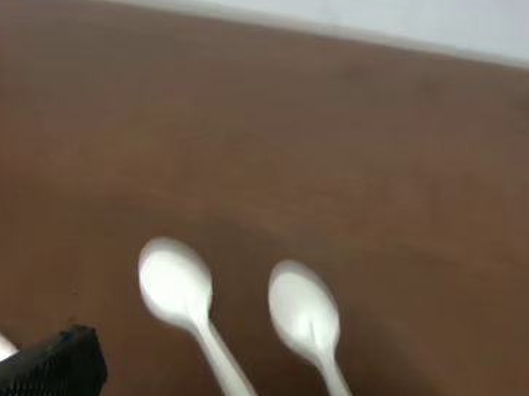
the white utensil located at (304, 310) along-axis offset from the gripper tips = 14 cm.
